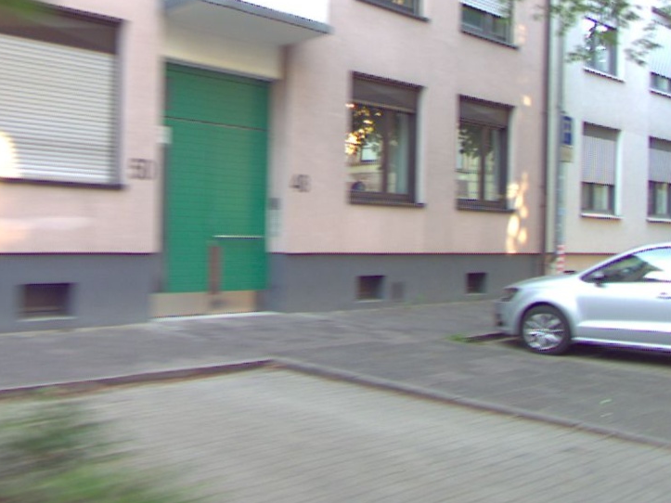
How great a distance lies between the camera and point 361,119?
1697 cm

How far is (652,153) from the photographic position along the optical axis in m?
23.9

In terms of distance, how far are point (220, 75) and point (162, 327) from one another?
3.63 meters

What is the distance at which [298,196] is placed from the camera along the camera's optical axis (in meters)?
13.3

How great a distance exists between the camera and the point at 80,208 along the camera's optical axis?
10172mm

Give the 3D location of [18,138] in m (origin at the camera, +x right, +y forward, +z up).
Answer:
(-3.43, 9.63, 1.19)

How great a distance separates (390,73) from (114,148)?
580 centimetres

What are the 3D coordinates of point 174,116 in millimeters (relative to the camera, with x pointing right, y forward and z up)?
(-2061, 11792, 1677)

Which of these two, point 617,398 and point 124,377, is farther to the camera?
point 617,398

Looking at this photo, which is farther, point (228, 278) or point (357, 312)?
point (357, 312)

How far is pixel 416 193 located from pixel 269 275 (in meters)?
3.74

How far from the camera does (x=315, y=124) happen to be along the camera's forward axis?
44.7 feet

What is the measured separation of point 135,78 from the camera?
35.4 ft

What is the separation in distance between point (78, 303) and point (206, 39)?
390cm

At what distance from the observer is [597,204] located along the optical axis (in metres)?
21.9

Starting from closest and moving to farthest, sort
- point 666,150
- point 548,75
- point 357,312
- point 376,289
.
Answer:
1. point 357,312
2. point 376,289
3. point 548,75
4. point 666,150

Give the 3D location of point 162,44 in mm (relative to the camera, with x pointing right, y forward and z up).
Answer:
(-2097, 11167, 2467)

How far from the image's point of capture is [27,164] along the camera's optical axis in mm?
9774

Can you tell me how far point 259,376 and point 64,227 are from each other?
2.97m

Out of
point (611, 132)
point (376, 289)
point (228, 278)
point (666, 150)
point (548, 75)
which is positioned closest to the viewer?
point (228, 278)

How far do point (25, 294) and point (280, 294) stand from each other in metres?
4.33

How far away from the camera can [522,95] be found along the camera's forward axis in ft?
61.3
